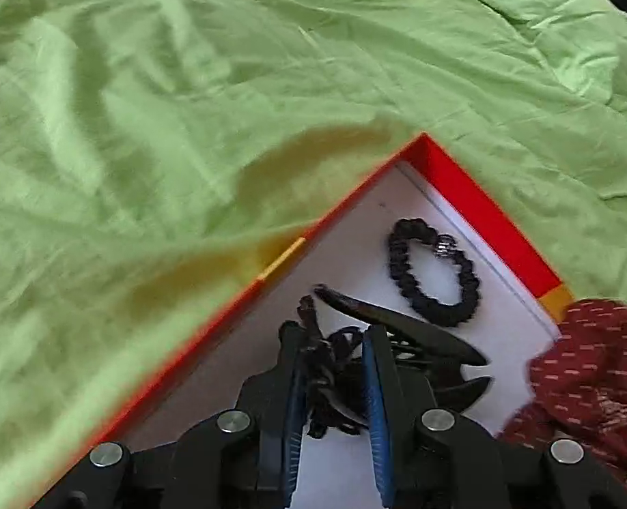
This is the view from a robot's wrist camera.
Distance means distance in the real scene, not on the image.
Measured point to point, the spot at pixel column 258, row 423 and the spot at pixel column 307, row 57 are 25 centimeters apart.
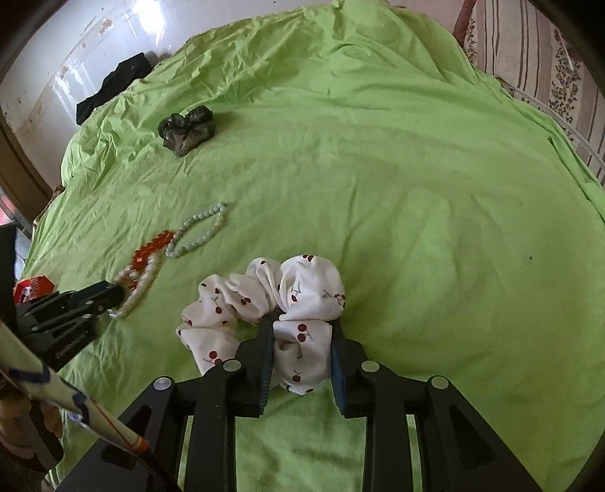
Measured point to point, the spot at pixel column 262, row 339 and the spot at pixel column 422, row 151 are 20 centimeters apart.
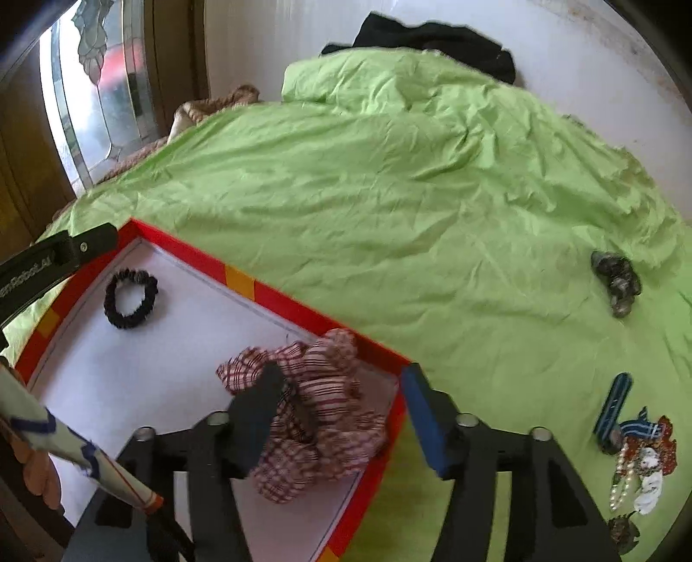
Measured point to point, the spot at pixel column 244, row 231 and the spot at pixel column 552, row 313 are 31 centimeters apart.
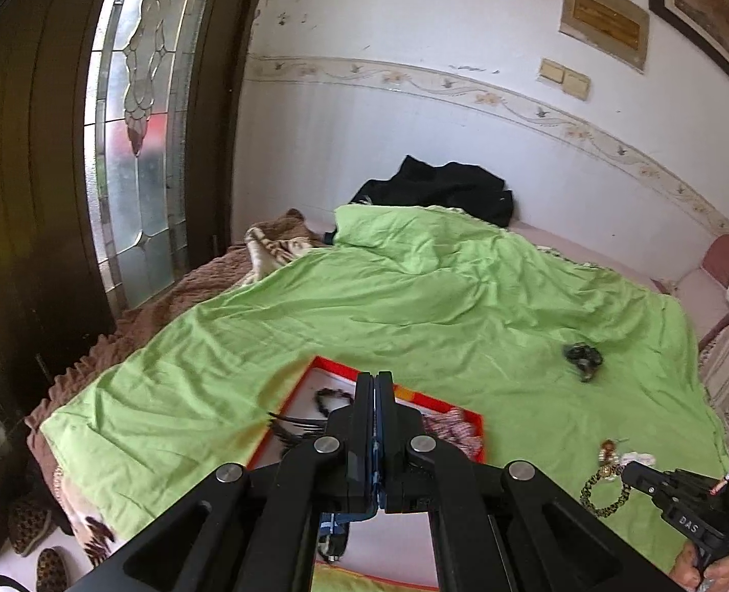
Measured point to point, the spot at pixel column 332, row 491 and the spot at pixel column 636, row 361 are 91 centimeters apart.
